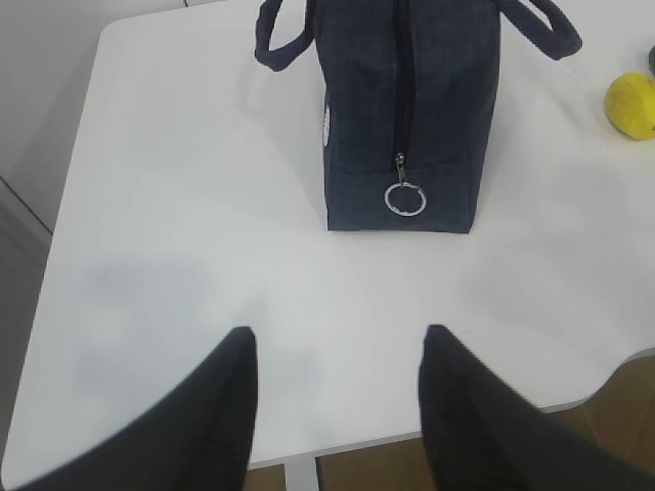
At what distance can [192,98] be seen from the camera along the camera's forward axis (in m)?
0.545

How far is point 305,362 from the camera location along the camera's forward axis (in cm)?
35.8

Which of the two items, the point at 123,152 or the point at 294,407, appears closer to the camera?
the point at 294,407

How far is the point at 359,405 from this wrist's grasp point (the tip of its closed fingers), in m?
0.233

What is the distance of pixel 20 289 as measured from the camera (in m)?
0.817

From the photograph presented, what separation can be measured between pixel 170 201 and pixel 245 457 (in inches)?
15.17

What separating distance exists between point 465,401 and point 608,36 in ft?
1.827

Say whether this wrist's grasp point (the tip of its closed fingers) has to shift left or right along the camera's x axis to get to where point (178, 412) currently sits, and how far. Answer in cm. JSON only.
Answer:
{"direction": "left", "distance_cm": 2.6}

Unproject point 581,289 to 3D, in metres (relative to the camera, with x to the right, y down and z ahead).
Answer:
(0.183, 0.044, 0.366)

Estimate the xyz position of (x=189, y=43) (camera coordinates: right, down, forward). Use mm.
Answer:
(-164, -221, 603)

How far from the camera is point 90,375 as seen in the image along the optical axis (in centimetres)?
37.4

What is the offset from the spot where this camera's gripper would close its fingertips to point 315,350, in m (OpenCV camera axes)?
(-0.011, 0.056, 0.241)

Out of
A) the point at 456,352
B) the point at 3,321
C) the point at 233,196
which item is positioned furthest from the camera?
the point at 3,321

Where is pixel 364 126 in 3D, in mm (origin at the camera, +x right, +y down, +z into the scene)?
(24, -66, 321)

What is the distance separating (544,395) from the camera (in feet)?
1.071

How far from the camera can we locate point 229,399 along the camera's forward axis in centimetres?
9.3

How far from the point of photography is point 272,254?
416 millimetres

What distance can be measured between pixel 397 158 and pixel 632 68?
31.0 cm

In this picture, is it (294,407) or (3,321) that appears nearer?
(294,407)

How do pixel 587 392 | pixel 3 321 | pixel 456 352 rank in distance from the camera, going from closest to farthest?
pixel 456 352, pixel 587 392, pixel 3 321

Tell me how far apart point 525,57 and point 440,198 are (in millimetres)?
247

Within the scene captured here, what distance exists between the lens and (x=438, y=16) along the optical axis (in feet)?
0.965

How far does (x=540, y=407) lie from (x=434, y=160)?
173mm

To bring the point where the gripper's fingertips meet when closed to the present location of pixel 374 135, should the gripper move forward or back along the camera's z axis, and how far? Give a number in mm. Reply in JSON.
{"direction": "forward", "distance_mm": 204}

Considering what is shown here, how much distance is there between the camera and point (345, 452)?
12.91 inches

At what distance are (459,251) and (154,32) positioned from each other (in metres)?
0.468
